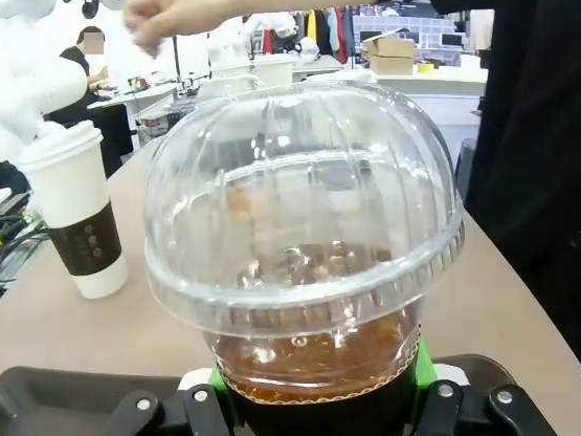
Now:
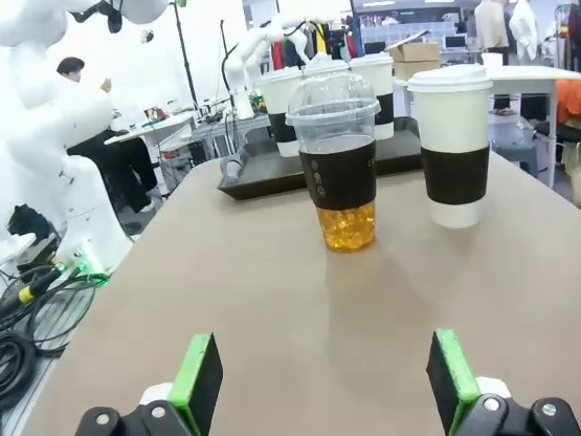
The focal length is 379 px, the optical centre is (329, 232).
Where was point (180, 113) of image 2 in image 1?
[163, 84]
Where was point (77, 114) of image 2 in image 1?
[54, 86]
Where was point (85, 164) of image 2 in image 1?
[57, 130]
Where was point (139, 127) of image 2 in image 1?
[122, 94]
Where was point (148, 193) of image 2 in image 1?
[122, 157]
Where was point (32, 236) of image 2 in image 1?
[8, 190]
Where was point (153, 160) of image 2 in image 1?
[131, 128]
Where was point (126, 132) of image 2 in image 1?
[109, 98]
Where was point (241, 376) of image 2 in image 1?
[127, 303]
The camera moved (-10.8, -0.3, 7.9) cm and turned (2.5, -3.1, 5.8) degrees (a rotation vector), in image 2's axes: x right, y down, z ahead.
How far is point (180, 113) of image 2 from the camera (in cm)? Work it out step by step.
Same point in image 1: (163, 84)
Lens distortion: too large to triangulate
Estimated depth ≈ 234.5 cm
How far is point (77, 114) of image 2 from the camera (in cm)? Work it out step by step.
Same point in image 1: (54, 86)
Lens distortion: too large to triangulate
Estimated depth ≈ 61.5 cm
